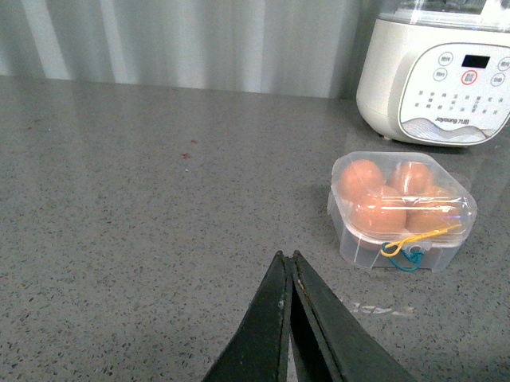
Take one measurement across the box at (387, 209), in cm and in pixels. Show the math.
Actual span ≈ 12.2 cm
Edges: (327, 207), (475, 214)
Apparent span = √((475 − 327)² + (214 − 207)²) = 148 px
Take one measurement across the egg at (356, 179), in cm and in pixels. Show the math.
Actual span ≈ 4.1 cm
Edges: (338, 191), (378, 167)
Apparent span = √((378 − 338)² + (191 − 167)²) = 47 px
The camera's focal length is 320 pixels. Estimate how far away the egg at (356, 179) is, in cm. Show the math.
Depth = focal length × actual span ÷ apparent span = 320 × 4.1 ÷ 47 = 27.9 cm
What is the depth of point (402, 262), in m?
0.25
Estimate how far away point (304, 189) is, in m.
0.36
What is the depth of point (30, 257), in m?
0.25
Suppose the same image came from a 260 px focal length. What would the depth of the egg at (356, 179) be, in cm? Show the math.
Depth = focal length × actual span ÷ apparent span = 260 × 4.1 ÷ 47 = 22.7 cm
